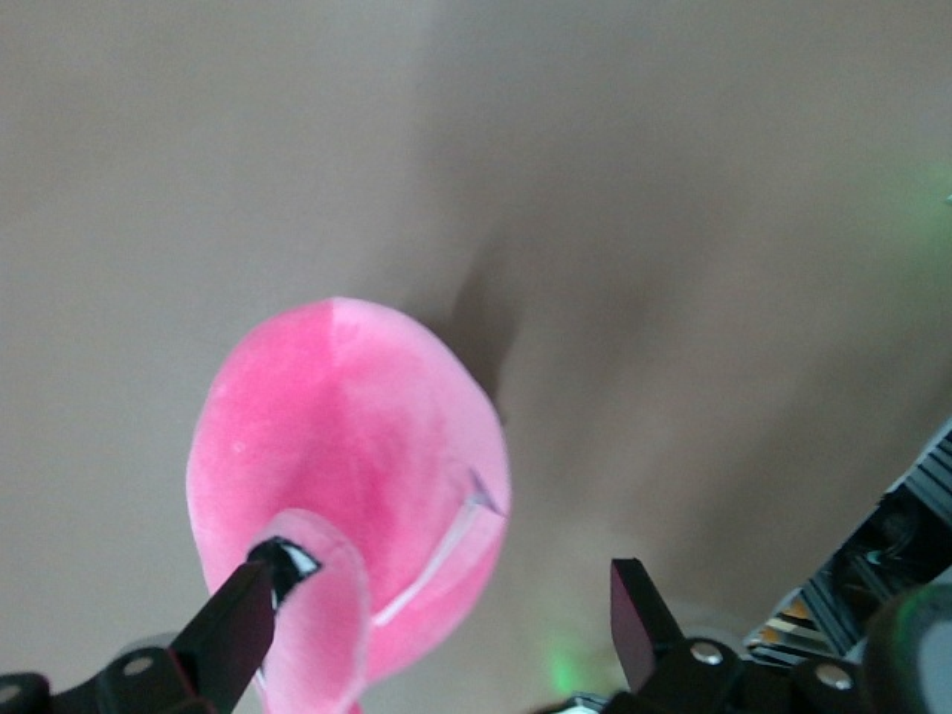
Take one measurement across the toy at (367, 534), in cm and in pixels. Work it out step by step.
Physical size: about 12.7 cm
Edges: (267, 322), (425, 655)
Size in pixels = sqrt((425 - 267)^2 + (655 - 322)^2) = 369 px
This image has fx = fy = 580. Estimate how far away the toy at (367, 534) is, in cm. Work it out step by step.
Distance from the camera = focal length * physical size / size in pixels = 580 * 12.7 / 369 = 20.0 cm
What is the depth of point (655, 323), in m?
0.626
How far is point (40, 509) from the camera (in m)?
0.691
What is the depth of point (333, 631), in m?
0.168
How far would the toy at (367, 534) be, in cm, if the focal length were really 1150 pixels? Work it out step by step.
Distance from the camera = focal length * physical size / size in pixels = 1150 * 12.7 / 369 = 39.6 cm
